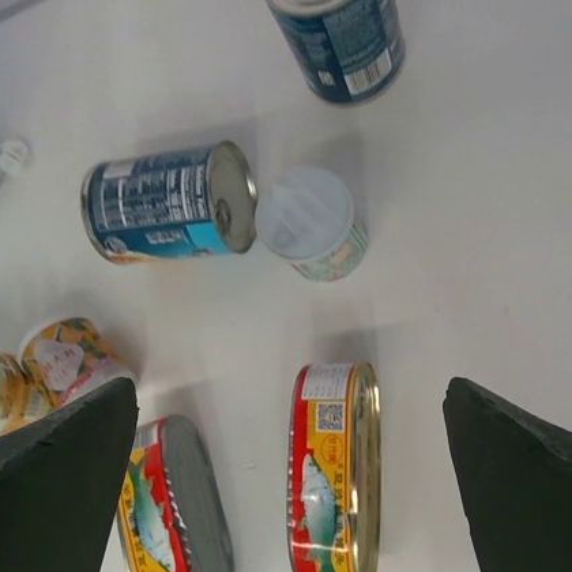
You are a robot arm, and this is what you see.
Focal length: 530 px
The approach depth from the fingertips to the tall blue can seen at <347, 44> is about thirty centimetres.
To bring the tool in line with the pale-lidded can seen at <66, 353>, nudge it left.
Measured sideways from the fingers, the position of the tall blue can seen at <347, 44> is four centimetres to the right.
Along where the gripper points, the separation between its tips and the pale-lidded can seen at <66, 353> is sixteen centimetres.
